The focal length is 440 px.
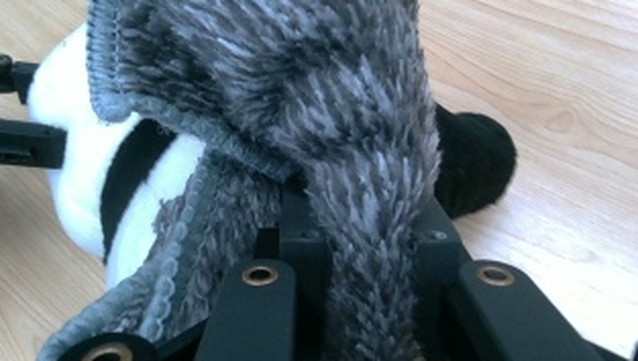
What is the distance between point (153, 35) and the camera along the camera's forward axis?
86 mm

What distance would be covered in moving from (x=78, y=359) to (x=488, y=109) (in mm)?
242

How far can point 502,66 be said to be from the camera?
0.850 feet

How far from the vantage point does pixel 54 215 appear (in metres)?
0.305

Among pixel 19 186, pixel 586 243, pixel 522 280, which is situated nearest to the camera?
pixel 522 280

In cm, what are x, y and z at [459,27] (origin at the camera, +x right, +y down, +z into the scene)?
(8.7, -9.5, 27.5)

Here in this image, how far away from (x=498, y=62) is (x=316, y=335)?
231 millimetres

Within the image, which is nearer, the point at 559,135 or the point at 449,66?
the point at 559,135

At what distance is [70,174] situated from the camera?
203mm

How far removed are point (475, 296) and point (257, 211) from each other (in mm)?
49

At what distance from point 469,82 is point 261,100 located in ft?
0.681

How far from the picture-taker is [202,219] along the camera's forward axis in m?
0.095

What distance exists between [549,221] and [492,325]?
0.186 m

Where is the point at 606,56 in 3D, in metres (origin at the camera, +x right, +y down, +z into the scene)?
(0.160, -0.069, 0.246)

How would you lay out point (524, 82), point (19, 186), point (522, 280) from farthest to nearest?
point (19, 186)
point (524, 82)
point (522, 280)

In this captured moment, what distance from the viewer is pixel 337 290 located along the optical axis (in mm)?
78

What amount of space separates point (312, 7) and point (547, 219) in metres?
0.197

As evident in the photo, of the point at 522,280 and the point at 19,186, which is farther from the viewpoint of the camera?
the point at 19,186

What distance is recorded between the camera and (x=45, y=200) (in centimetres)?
31.1

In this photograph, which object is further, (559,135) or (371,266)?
(559,135)

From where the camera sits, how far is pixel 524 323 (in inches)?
2.43

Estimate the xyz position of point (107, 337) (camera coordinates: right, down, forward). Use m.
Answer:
(-0.029, 0.022, 0.061)

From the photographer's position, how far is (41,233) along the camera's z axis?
302 millimetres
